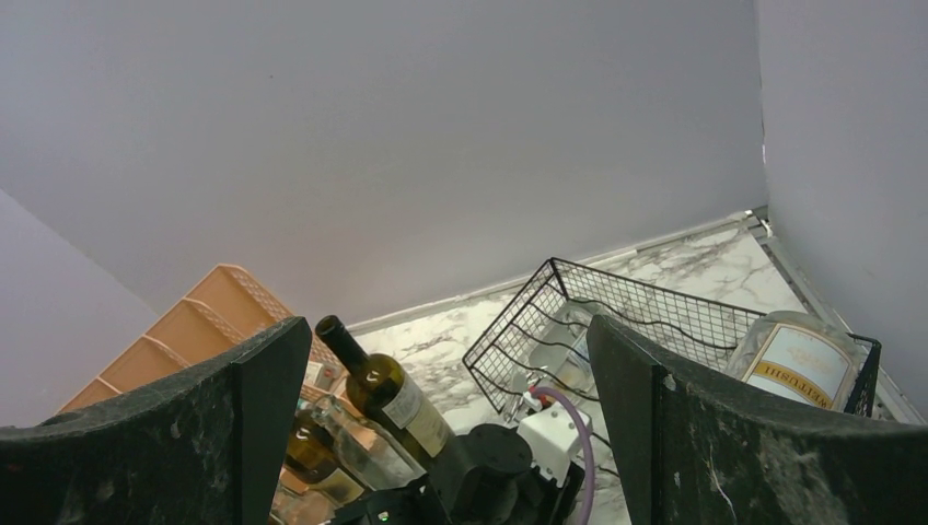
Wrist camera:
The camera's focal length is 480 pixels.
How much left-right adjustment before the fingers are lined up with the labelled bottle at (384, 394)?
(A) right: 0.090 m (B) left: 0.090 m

B

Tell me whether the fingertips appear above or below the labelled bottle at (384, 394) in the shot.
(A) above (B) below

A

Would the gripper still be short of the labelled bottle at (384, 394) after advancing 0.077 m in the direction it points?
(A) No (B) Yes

B

